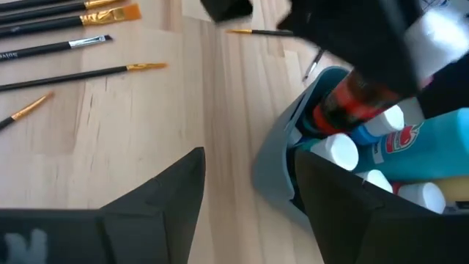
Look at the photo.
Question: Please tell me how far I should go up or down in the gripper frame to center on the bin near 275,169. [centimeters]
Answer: Shift 3.6 cm down.

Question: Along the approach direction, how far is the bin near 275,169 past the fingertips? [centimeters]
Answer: About 6.8 cm, forward only.

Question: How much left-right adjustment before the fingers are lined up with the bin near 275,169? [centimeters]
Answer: Probably 2.2 cm to the right.

